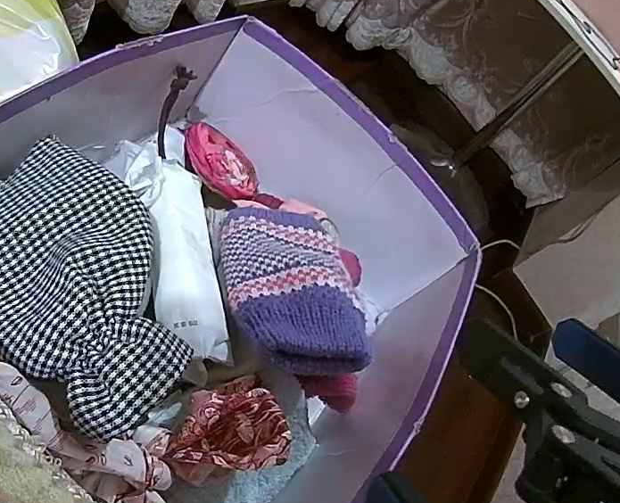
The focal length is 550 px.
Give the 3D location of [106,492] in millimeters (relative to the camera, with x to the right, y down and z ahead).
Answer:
(-83, 102, 204)

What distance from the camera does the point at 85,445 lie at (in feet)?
0.646

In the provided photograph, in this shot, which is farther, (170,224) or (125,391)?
(170,224)

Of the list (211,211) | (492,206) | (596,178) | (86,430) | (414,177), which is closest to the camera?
(86,430)

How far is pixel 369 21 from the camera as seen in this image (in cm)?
162.0

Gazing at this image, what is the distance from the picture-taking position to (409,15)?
1.614 metres

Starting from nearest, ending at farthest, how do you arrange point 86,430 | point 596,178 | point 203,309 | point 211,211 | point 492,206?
point 86,430 < point 203,309 < point 211,211 < point 596,178 < point 492,206

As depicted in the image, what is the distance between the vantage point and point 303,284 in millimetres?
287

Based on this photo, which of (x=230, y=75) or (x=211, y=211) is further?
(x=230, y=75)

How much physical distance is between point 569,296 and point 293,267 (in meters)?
1.395

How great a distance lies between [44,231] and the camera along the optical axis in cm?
22.8

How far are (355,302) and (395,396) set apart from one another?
0.206 ft

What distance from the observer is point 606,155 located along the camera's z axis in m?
1.499

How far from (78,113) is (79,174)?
0.156ft

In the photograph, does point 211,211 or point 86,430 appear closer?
point 86,430

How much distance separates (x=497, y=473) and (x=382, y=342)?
96.8cm

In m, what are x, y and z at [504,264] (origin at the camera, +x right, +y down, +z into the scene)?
(0.611, 0.026, 1.639)

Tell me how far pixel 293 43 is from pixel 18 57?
146.4 cm

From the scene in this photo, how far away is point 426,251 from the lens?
1.351ft

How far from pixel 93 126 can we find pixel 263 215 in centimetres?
11.7

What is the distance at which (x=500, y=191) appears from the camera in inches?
71.35

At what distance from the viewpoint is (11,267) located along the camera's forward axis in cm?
21.2

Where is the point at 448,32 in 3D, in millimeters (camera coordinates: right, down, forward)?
(480, -703, 1654)
